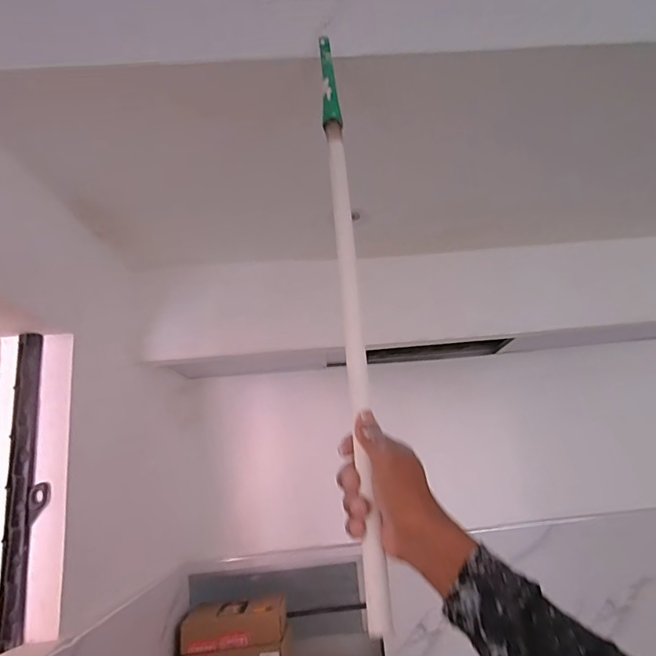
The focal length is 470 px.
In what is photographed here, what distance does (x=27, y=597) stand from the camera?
851mm

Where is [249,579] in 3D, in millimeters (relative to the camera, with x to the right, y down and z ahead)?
(-269, 890, 1646)

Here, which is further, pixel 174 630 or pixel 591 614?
pixel 591 614

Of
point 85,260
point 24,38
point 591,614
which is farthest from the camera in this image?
point 591,614

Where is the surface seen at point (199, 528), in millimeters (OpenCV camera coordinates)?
(-394, 629, 1475)

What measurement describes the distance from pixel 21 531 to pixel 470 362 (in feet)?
5.055

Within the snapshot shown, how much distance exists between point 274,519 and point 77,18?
53.65 inches

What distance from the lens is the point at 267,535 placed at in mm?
1532

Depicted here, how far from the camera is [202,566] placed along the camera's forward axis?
4.849 feet

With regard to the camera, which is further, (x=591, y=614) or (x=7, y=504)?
(x=591, y=614)

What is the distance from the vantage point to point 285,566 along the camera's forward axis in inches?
59.78

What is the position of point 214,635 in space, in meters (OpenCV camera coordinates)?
(-0.315, 0.868, 1.314)

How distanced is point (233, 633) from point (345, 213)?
1.287 metres

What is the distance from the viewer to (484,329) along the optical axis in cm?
181.3

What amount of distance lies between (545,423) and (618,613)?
0.680 m

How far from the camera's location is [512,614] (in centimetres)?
31.1

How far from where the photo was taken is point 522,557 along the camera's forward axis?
1671mm

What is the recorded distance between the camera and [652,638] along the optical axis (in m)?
1.519

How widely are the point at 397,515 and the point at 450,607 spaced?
2.98 inches

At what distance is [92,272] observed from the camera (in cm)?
104.3

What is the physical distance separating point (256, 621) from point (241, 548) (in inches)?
8.95

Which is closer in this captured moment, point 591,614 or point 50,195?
point 50,195

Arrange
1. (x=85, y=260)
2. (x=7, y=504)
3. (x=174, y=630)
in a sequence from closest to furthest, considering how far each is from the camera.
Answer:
(x=7, y=504)
(x=85, y=260)
(x=174, y=630)
